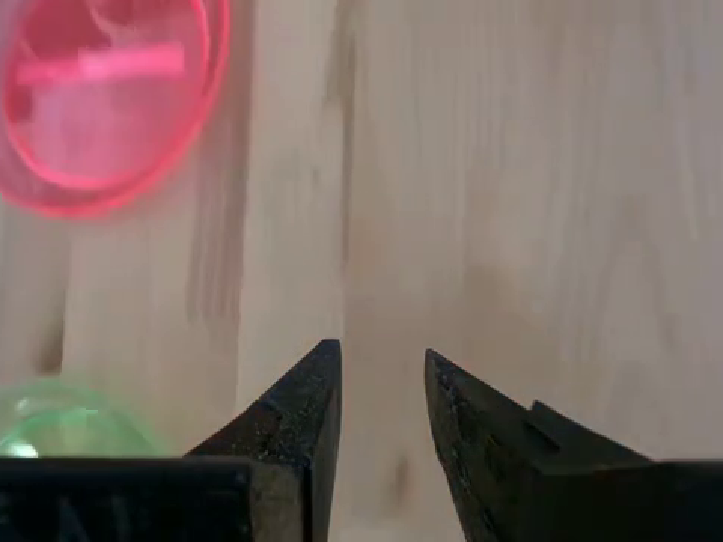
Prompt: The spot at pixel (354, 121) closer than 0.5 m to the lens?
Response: Yes.

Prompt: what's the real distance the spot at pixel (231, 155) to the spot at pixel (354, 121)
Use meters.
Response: 0.060 m.

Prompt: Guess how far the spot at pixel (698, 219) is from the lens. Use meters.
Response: 0.179 m.

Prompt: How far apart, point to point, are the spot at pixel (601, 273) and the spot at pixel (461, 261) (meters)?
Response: 0.050 m.

